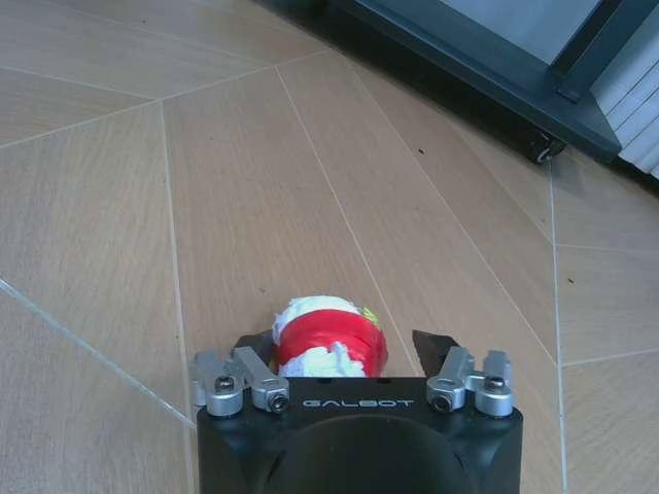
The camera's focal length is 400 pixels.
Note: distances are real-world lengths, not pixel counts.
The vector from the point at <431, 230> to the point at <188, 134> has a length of 23.5 cm.
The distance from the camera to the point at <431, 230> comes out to 38.6 cm.
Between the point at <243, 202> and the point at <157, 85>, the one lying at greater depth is the point at <157, 85>.
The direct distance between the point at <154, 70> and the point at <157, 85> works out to 2.9 cm.
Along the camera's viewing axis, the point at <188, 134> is 33.6 cm out.
